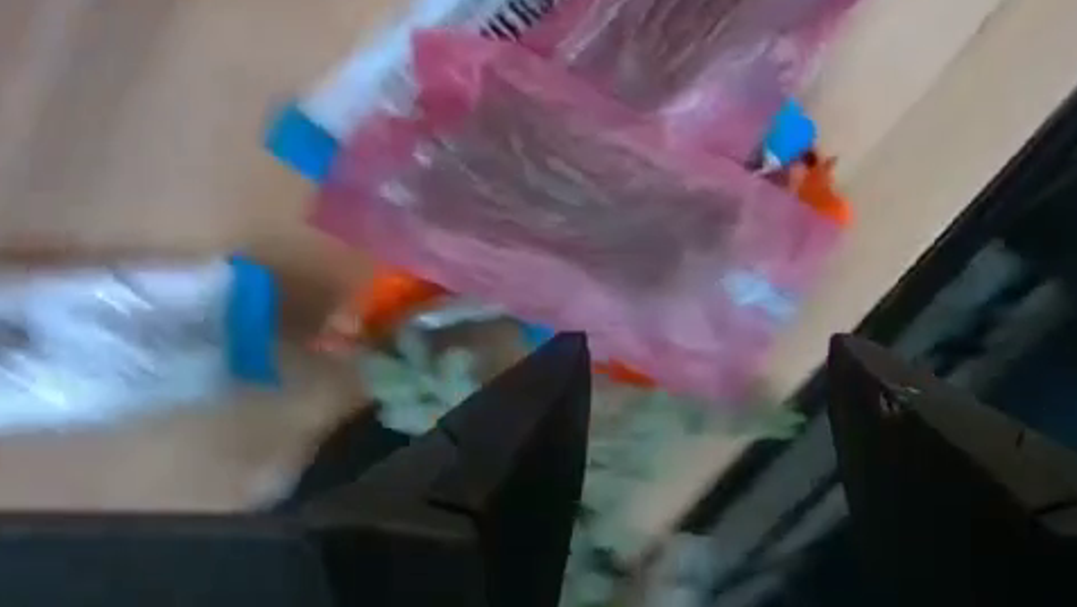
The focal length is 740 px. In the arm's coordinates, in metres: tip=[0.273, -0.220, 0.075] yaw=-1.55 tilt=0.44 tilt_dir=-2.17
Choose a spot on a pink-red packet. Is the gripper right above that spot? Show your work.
Pink-red packet: pixel (526, 193)
Where the gripper would land: (598, 186)
Offset right in the picture ~ -0.016 m
Offset up in the picture ~ 0.001 m
Picture right, in the arm's axes = (cos(yaw), sin(yaw)) = (cos(-1.55), sin(-1.55)) = (0.021, -1.000)
Picture up, in the arm's axes = (-sin(yaw), cos(yaw)) = (1.000, 0.021)
Move = offset right * picture right + offset up * picture up = -0.016 * (0.021, -1.000) + 0.001 * (1.000, 0.021) = (0.001, 0.016) m
Target = tip + move = (0.273, -0.220) + (0.001, 0.016) = (0.274, -0.204) m
Distance to move = sqrt(0.001**2 + 0.016**2) = 0.016 m
Lined up (within 0.02 m)? 0.016 < 0.02, so yes
